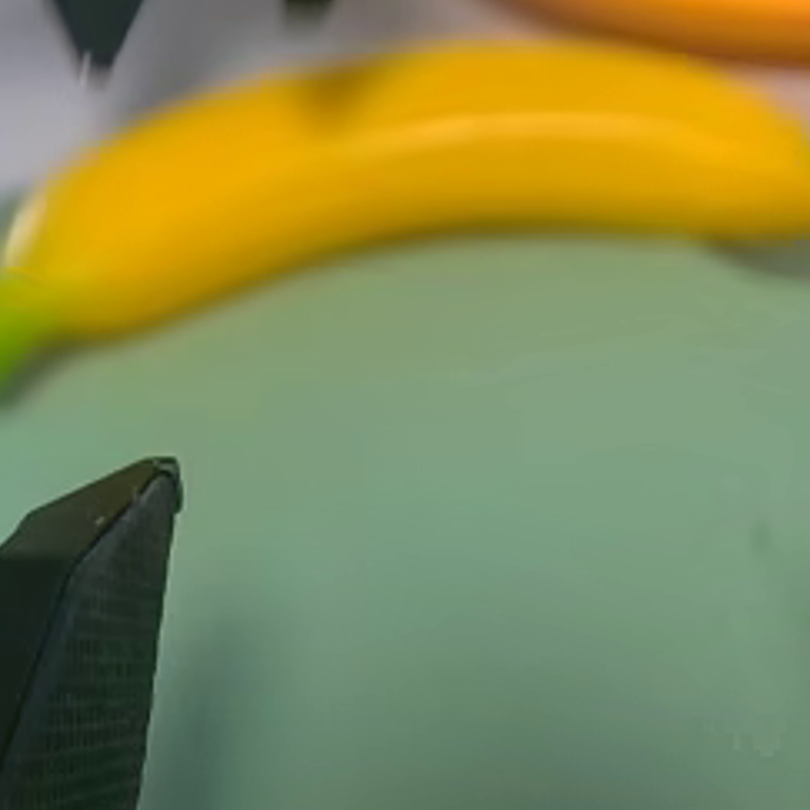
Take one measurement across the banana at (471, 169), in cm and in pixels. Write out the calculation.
Real size ≈ 13.9 cm
Edges: (0, 260), (779, 110)
Size in the image = √((779 − 0)² + (260 − 110)²) = 793 px
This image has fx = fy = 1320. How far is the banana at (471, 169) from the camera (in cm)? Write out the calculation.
Distance = focal length × real size / size in the image = 1320 × 13.9 / 793 = 23.1 cm
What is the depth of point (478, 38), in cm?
34.3
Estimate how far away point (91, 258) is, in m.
0.218
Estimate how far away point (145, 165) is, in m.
0.227
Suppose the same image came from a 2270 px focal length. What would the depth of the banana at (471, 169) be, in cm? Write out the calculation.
Distance = focal length × real size / size in the image = 2270 × 13.9 / 793 = 39.8 cm
